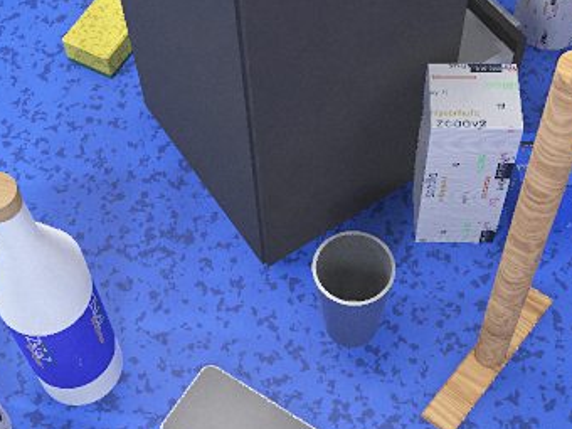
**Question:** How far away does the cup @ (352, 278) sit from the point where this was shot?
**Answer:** 95.8 centimeters

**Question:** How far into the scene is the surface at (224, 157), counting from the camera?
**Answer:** 92.9 centimeters

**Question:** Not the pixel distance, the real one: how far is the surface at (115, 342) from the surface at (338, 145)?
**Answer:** 25.8 centimeters

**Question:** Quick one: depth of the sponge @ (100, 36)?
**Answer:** 111.5 centimeters

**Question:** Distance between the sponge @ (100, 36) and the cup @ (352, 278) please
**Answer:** 38.7 centimeters

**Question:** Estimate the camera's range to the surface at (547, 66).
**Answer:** 112.1 centimeters

